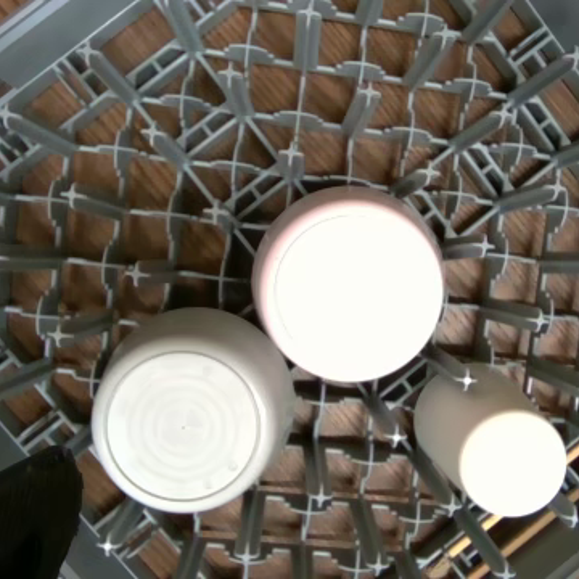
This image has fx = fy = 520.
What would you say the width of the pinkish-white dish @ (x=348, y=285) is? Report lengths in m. 0.104
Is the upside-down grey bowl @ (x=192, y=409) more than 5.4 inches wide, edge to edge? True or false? false
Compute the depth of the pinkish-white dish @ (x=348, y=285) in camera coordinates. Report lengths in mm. 277
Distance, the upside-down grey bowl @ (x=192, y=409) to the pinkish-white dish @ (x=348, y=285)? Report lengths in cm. 10.6
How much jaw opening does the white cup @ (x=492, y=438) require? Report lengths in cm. 6.2
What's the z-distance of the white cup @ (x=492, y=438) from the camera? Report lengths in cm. 27.2
